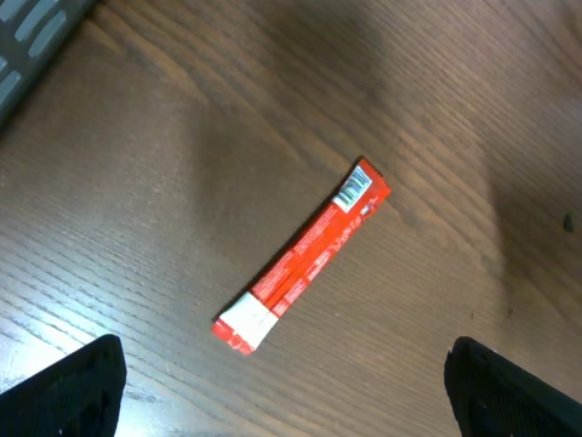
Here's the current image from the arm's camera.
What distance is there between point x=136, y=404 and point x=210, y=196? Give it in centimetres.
14.0 cm
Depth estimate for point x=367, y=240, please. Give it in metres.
0.289 m
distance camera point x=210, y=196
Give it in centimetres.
25.7 cm
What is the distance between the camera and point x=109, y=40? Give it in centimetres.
23.8 cm
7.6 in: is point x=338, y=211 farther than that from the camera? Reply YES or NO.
YES
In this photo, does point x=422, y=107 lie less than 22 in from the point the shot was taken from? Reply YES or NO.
YES
